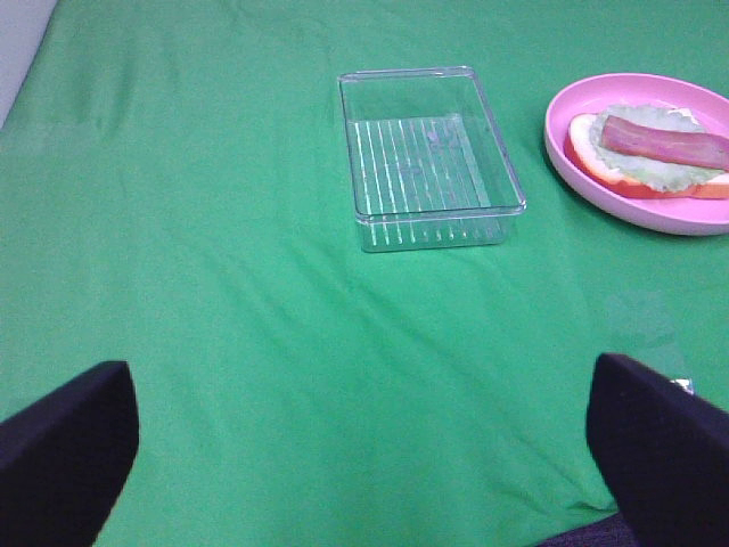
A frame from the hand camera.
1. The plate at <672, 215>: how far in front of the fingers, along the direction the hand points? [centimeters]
32.7 centimeters forward.
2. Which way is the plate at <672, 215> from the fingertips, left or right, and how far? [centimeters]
For the plate at <672, 215>: 25.2 centimeters to the right.
